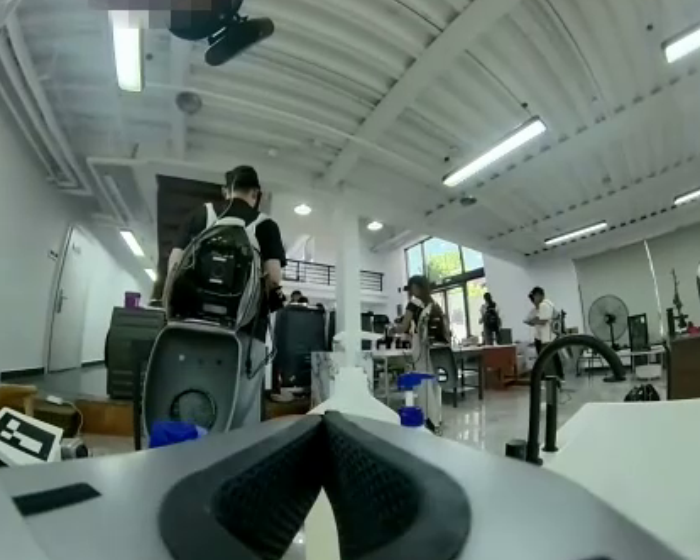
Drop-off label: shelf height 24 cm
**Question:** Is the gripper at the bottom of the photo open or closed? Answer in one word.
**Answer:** Closed

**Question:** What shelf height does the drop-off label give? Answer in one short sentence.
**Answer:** The label gives a shelf height of 24 cm.

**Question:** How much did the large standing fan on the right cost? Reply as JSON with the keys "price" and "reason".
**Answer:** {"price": null, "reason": "The photo doesn't show what the fan cost."}

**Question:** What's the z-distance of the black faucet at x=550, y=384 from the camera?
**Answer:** About 1.7 feet

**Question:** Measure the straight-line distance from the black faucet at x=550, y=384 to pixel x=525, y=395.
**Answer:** About 12.2 feet

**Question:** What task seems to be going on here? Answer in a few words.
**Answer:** Possibly recording gripper demonstrations at a sink

